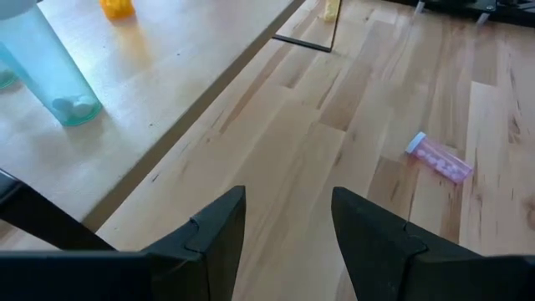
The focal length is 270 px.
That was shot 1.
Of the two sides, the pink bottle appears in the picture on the right.
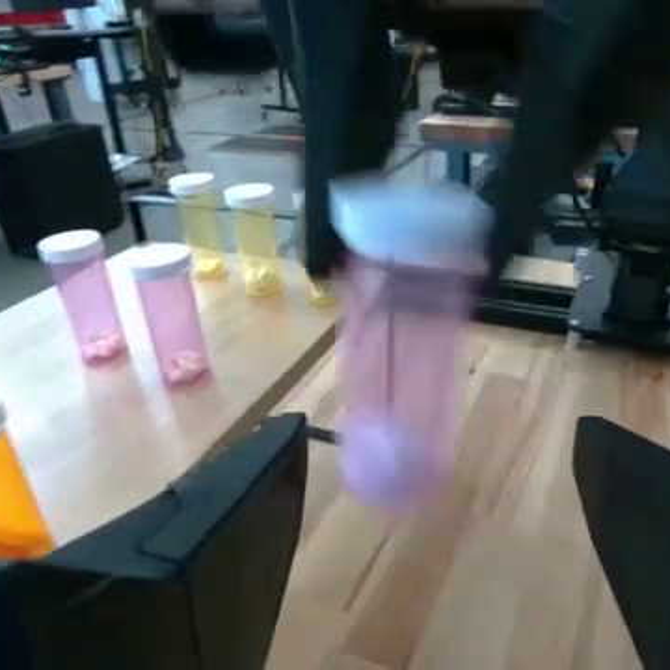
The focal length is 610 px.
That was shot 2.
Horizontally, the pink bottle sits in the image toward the left.
